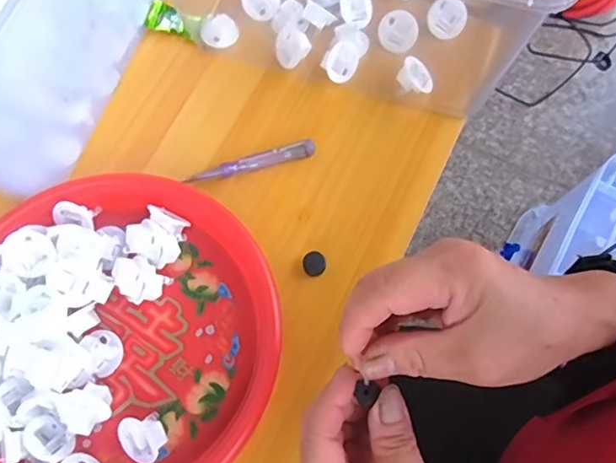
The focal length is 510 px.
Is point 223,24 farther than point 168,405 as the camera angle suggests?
Yes

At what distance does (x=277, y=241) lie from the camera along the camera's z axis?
39.5 cm

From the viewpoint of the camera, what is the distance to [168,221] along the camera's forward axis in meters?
0.378

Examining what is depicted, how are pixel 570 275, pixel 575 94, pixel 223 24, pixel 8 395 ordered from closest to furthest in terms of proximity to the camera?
pixel 570 275, pixel 8 395, pixel 223 24, pixel 575 94

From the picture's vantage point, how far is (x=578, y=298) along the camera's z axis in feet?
0.806

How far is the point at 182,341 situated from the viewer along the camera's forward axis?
1.204ft

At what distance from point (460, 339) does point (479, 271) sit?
32 millimetres

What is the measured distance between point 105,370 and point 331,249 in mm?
184

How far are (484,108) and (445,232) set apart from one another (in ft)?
0.926

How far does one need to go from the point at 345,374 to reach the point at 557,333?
103 millimetres

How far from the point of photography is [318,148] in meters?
0.423

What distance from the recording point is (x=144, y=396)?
35.3 centimetres

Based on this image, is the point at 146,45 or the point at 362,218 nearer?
the point at 362,218

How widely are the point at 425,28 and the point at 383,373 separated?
324mm

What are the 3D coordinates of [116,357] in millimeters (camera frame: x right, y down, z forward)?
(-134, 89, 358)

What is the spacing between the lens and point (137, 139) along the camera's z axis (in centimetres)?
42.9

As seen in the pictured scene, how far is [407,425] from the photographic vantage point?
0.251 m

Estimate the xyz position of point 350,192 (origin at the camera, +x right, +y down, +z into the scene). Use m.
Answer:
(0.034, -0.030, 0.411)

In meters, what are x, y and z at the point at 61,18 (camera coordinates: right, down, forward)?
(-0.200, -0.172, 0.432)

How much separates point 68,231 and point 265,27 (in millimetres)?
245

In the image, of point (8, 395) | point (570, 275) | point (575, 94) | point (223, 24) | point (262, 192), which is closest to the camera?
point (570, 275)

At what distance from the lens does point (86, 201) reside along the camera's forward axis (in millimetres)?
399
